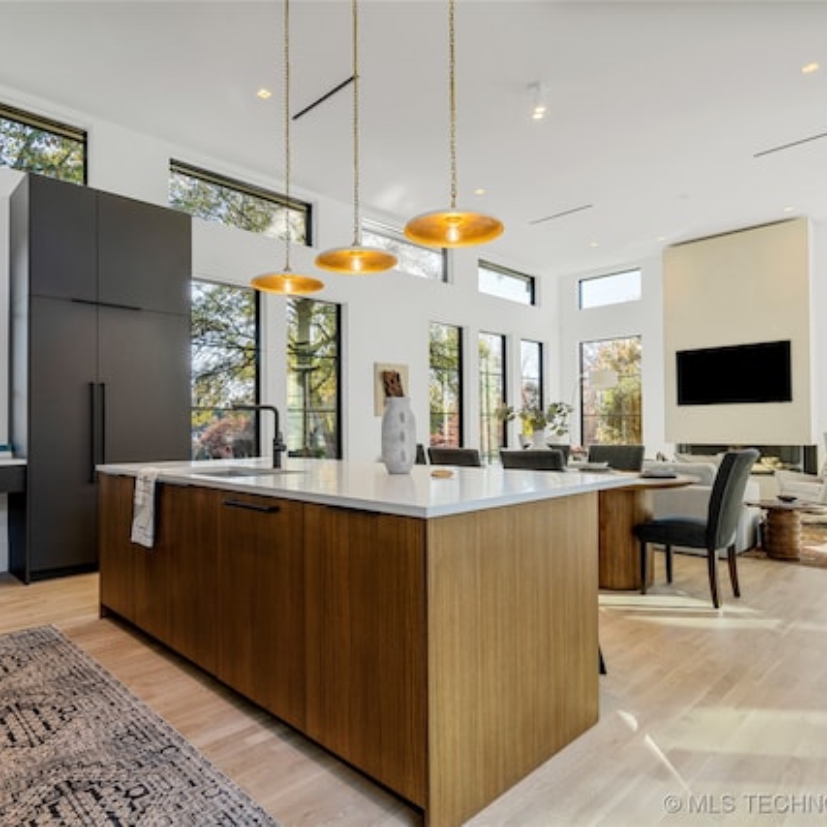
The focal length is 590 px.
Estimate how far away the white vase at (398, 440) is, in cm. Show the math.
Endpoints: (399, 396), (398, 474)
Actual size: about 30.1 cm
Size in pixels = sqrt((399 - 398)^2 + (474 - 396)^2) = 78 px
Depth = focal length * actual size / size in pixels = 590 * 30.1 / 78 = 227.7 cm
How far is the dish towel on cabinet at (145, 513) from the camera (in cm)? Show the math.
Endpoints: (147, 468), (142, 546)
Actual size: about 36.7 cm
Size in pixels = sqrt((147 - 142)^2 + (546 - 468)^2) = 78 px
Depth = focal length * actual size / size in pixels = 590 * 36.7 / 78 = 277.6 cm
